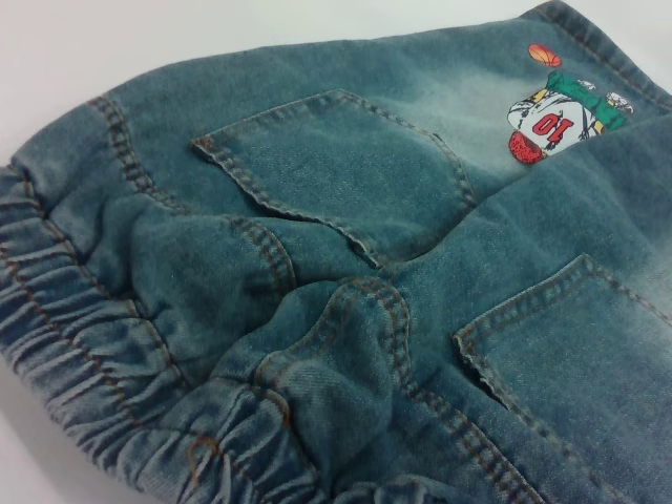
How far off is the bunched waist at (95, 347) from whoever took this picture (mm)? 227 millimetres
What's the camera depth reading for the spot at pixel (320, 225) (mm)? 278 millimetres
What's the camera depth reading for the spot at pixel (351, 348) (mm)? 237 millimetres
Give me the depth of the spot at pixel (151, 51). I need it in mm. 357 millimetres
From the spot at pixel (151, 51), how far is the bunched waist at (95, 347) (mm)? 196 millimetres
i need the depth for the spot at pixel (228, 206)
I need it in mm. 287 millimetres
